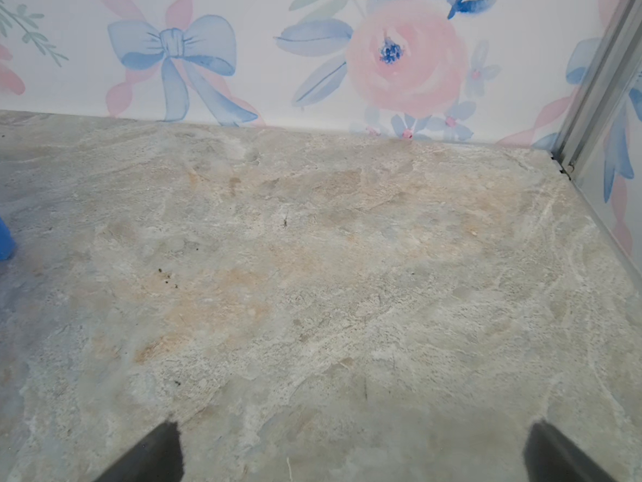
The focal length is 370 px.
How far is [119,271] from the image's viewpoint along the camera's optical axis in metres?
0.305

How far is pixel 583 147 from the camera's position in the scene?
17.27 inches

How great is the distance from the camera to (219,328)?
10.59 inches

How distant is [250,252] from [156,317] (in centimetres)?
8.2

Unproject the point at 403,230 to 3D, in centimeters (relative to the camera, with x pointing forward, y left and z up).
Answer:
(33.7, -7.8, 0.9)

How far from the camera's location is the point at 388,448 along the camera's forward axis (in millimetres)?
212

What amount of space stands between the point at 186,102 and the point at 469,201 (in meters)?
0.367

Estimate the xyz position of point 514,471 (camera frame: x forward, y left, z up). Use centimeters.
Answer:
(20.1, -11.1, -12.3)

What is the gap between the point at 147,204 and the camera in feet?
1.184

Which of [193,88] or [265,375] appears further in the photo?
[193,88]

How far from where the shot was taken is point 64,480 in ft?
0.684

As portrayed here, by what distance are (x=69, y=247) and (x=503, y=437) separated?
0.348 meters

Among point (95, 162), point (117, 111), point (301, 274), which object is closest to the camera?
point (301, 274)

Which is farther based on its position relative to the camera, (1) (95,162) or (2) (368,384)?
(1) (95,162)

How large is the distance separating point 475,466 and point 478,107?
0.395 metres

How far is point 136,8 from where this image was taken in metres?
0.423

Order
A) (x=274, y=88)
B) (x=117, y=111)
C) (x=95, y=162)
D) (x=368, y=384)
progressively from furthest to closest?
1. (x=117, y=111)
2. (x=274, y=88)
3. (x=95, y=162)
4. (x=368, y=384)

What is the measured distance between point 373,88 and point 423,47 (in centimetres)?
7.4

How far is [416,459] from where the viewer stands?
20.7 centimetres

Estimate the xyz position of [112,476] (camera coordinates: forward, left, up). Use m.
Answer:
(0.080, 0.041, -0.044)

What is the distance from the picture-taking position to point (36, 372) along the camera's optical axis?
9.82 inches

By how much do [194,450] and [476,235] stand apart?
0.270 metres

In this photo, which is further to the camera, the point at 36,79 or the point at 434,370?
the point at 36,79
